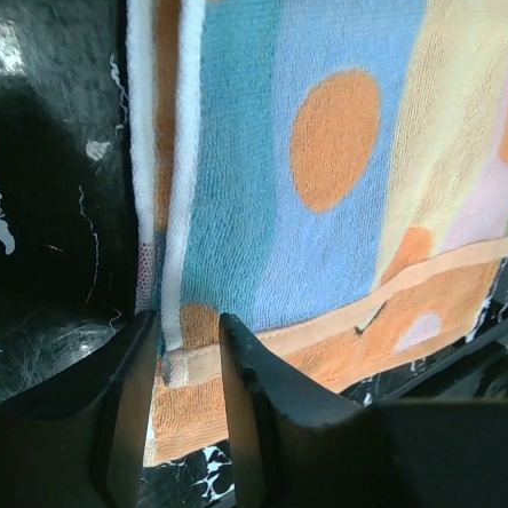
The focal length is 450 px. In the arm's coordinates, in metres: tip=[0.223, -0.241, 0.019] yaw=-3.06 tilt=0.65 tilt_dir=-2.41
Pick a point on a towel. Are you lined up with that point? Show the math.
Towel: pixel (342, 148)
Spot straight below the gripper: (182, 323)
Offset right in the picture ≈ 0.061 m
Offset up in the picture ≈ 0.052 m
Picture right, in the arm's axes = (cos(yaw), sin(yaw)) = (cos(-3.06), sin(-3.06)) = (-0.997, -0.082)
Picture up, in the arm's axes = (-sin(yaw), cos(yaw)) = (0.082, -0.997)
Move = offset right × picture right + offset up × picture up = 0.061 × (-0.997, -0.082) + 0.052 × (0.082, -0.997) = (-0.057, -0.057) m
New position = tip + move = (0.223, -0.241) + (-0.057, -0.057) = (0.166, -0.298) m
Length of the move = √((-0.057)² + (-0.057)²) = 0.081 m
Lined up (within 0.02 m)? 0.081 ≥ 0.02, so no
